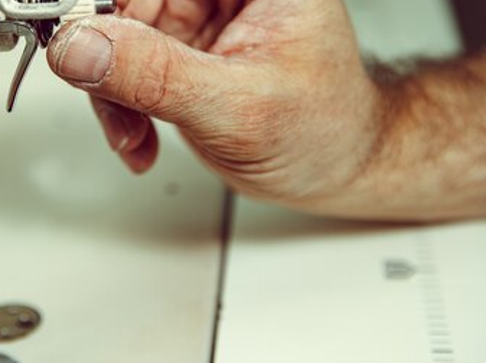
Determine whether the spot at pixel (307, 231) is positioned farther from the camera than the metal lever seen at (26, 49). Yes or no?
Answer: yes
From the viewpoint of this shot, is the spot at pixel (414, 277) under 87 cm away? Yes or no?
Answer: yes
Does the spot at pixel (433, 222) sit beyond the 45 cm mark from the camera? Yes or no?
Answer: yes
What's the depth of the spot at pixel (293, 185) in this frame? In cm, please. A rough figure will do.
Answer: Somewhere near 68 cm.
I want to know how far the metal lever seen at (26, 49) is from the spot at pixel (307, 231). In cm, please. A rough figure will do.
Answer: I'd say 21 cm.
